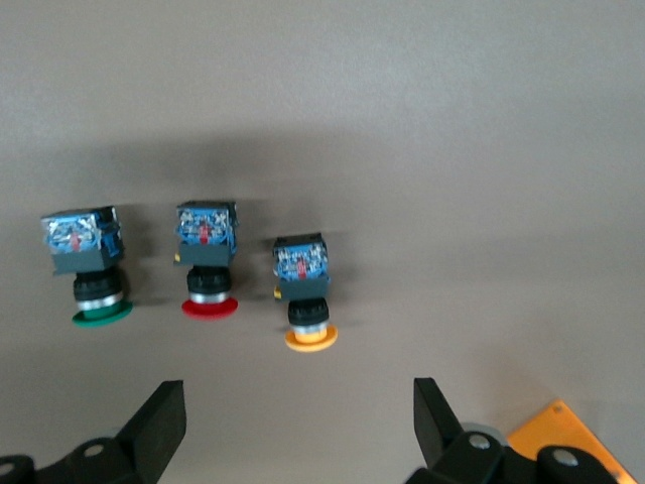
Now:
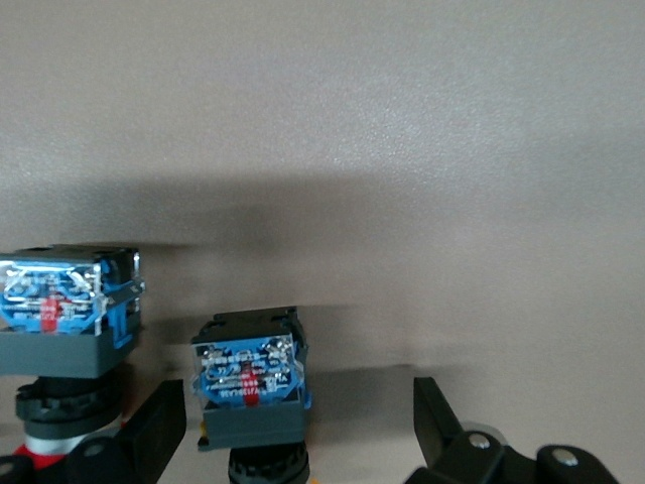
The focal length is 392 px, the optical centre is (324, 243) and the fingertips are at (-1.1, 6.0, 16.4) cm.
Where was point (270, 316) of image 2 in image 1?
[308, 236]
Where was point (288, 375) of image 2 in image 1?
[320, 264]
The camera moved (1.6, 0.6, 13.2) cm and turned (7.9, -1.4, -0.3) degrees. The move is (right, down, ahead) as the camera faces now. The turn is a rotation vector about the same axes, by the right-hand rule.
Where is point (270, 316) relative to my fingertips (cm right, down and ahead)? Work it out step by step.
Same point in image 1: (308, 236)
Lens distortion: small
With the camera's turn undone = (308, 236) rotated by (-7.9, 1.4, 0.3) degrees = (317, 290)
Disparity in x = 317 − 270 = 47 px
Pixels from centre = 317 − 324 = -7 px
Depth = (focal length × move right − pixels from centre × move ahead) ÷ disparity = (392 × 1.6 − (-7) × 13.2) ÷ 47 = (627.2 − (-92.4)) ÷ 47 = 719.6 ÷ 47 = 15.3 cm
Right of the camera = (x − centre x) × depth ÷ focal length = (270 − 324) × 15.3 ÷ 392 = -2.1 cm
Down from the camera = (y − centre y) × depth ÷ focal length = (316 − 243) × 15.3 ÷ 392 = 2.8 cm
Offset = (right, down, depth) − fingertips = (-2.1, 2.8, 15.3) − (-1.1, 6.0, 16.4) = (-1.0, -3.2, -1.1) cm
Between the fingers? no
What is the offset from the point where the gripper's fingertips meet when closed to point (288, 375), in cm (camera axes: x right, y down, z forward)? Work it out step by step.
Same point in image 1: (320, 264)
Lens distortion: small
With the camera's turn undone = (320, 264) rotated by (-7.9, 1.4, 0.3) degrees = (329, 319)
Disparity in y = 319 − 375 = -56 px
Pixels from centre = 319 − 243 = 76 px
Depth = (focal length × move down − pixels from centre × move ahead) ÷ disparity = (392 × 0.6 − 76 × 13.2) ÷ (-56) = (235.2 − 1003.2) ÷ (-56) = -768 ÷ (-56) = 13.7 cm
Right of the camera = (x − centre x) × depth ÷ focal length = (288 − 324) × 13.7 ÷ 392 = -1.3 cm
Down from the camera = (y − centre y) × depth ÷ focal length = (375 − 243) × 13.7 ÷ 392 = 4.6 cm
Offset = (right, down, depth) − fingertips = (-1.3, 4.6, 13.7) − (-1.1, 6.0, 16.4) = (-0.2, -1.4, -2.7) cm
Between the fingers? maybe
